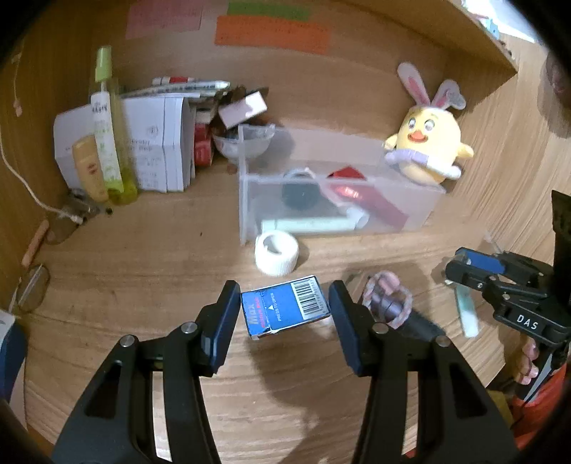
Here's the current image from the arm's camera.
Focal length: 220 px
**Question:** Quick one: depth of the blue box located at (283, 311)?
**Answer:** Its depth is about 0.111 m.

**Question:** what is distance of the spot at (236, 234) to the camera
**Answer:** 0.233 m.

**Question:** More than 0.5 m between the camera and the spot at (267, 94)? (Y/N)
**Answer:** N

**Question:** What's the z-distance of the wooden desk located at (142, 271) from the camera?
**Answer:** 0.178 m, roughly.

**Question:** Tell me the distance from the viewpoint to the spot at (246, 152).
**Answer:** About 0.315 m from the camera.

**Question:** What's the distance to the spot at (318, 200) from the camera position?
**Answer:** I'd estimate 0.206 m.

